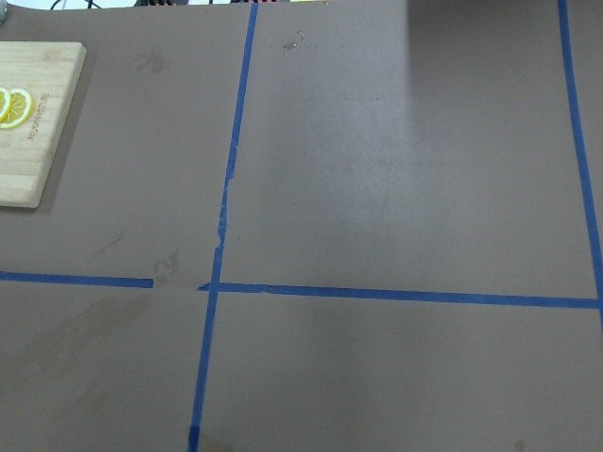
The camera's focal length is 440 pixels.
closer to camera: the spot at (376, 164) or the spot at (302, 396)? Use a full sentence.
When the spot at (376, 164) and the spot at (302, 396) are compared by distance to the camera, the closer is the spot at (302, 396).
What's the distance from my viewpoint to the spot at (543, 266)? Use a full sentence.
The z-distance from the camera to the spot at (543, 266) is 450 millimeters.
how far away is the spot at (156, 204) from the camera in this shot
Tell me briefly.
The depth of the spot at (156, 204) is 521 millimeters.
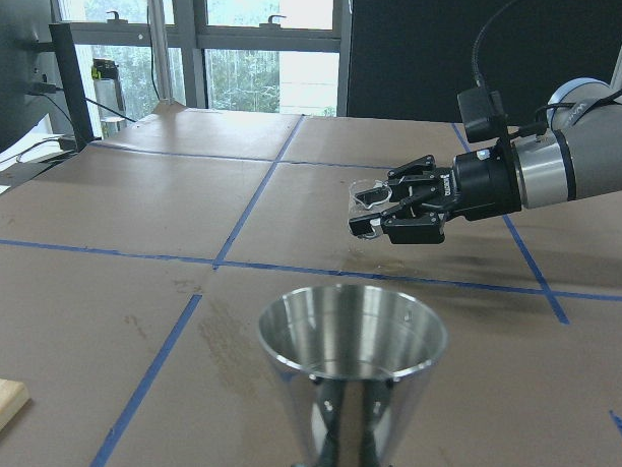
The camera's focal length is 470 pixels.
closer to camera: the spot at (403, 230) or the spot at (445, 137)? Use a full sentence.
When the spot at (403, 230) and the spot at (445, 137) are compared by distance to the camera, the closer is the spot at (403, 230).
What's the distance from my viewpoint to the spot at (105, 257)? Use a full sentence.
The z-distance from the camera to the spot at (105, 257) is 594 millimeters.
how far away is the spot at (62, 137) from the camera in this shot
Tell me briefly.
The depth of the spot at (62, 137) is 1213 millimeters.
